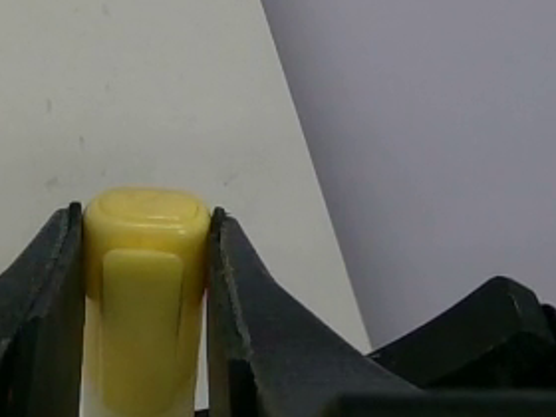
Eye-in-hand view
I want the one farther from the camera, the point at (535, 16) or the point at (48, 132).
the point at (535, 16)

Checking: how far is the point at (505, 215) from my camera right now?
approximately 69.7 centimetres

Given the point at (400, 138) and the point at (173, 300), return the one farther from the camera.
the point at (400, 138)

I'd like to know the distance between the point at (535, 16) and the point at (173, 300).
approximately 59.9 centimetres

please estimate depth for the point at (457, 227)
approximately 72.7 centimetres

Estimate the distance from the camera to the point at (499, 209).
approximately 70.1 centimetres

